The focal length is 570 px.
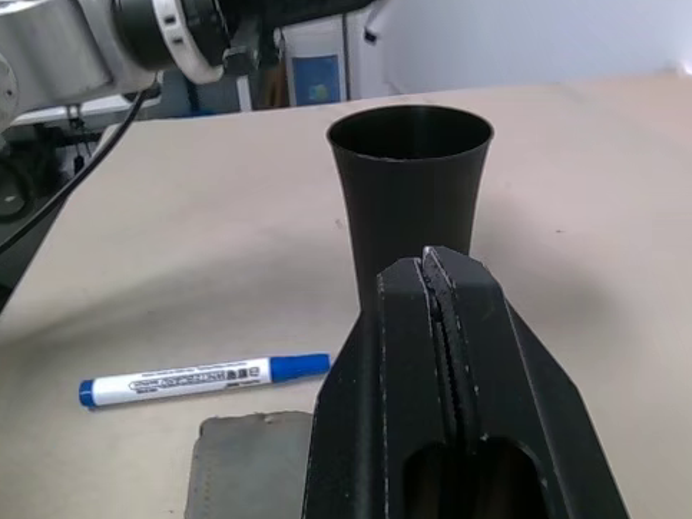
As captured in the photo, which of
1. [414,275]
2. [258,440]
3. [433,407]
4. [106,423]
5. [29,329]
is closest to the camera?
[433,407]

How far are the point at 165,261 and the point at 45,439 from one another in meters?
0.165

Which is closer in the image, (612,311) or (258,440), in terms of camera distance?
(258,440)

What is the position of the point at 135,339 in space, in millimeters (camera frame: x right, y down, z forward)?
(-126, 48, 349)

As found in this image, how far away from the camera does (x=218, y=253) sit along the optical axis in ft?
1.406

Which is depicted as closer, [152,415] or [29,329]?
[152,415]

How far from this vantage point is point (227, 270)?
0.407 meters

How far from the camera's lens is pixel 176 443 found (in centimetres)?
27.7

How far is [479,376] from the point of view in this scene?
6.3cm

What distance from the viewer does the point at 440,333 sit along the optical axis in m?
0.072

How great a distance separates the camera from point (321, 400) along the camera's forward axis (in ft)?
0.218

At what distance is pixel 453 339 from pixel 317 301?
0.298 meters

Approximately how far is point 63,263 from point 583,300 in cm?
37.2

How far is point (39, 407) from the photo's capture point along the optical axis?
0.306 m

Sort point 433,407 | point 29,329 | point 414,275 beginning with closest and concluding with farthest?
point 433,407, point 414,275, point 29,329

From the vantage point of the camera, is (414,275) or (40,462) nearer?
(414,275)

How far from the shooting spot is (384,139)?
337 mm

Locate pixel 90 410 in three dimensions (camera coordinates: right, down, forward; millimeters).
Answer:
(-131, 78, 300)

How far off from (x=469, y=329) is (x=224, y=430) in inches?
7.81

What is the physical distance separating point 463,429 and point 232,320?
0.308m

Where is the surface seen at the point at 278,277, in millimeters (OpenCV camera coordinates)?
(-45, 12, 392)

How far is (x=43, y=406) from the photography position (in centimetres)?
30.6
